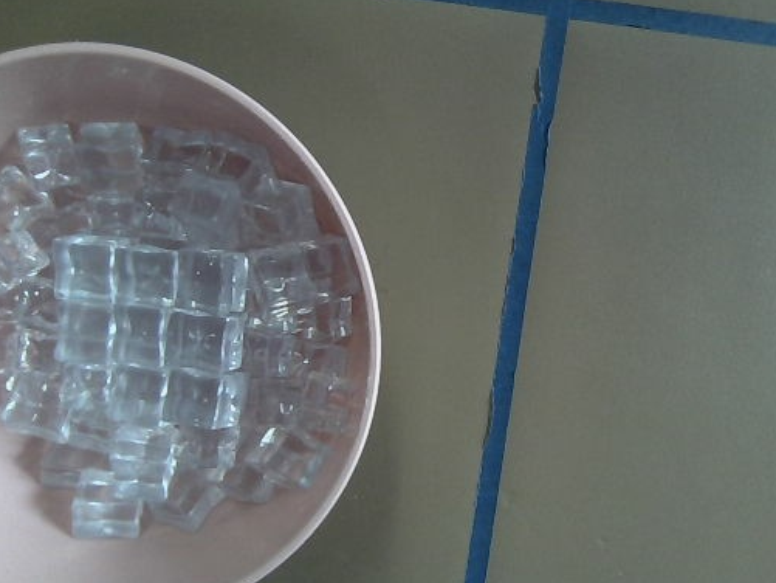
**What would you say the width of the ice located at 103,515 is?**
1.1 in

**Give the 3D distance separating the pink bowl located at 164,574 and the ice located at 103,515.**
1.6 in

**What depth does the camera see the pink bowl at?**
11.0 in

**Estimate the camera's range to the ice located at 103,515.**
11.6 in

